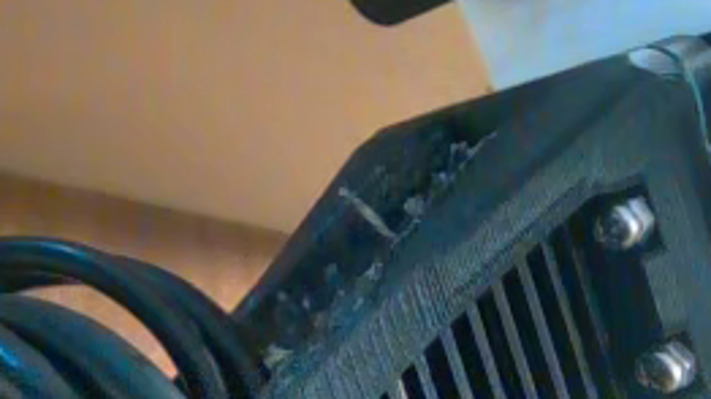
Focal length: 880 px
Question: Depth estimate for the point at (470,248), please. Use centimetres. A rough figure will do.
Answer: 11cm

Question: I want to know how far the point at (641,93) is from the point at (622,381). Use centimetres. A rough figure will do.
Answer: 4cm

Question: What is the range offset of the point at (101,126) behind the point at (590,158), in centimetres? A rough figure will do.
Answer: 67cm

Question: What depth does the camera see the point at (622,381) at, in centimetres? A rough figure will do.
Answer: 12cm

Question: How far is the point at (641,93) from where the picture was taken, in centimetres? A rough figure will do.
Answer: 12cm

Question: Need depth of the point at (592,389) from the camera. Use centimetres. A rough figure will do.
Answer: 12cm

